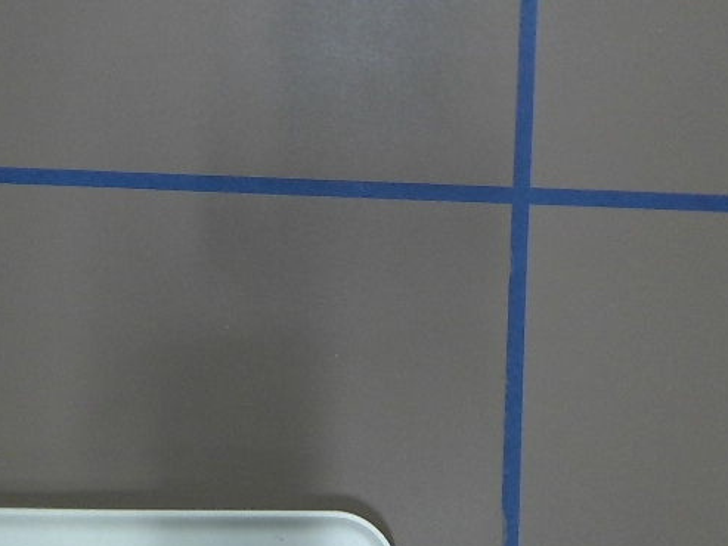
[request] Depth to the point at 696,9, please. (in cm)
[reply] 41.2
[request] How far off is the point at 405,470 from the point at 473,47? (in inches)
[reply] 9.8
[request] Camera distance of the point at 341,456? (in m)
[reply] 0.385
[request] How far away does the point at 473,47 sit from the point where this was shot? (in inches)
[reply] 16.0
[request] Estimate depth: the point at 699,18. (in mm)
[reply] 412
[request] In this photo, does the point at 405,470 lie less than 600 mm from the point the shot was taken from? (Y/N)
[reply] Y
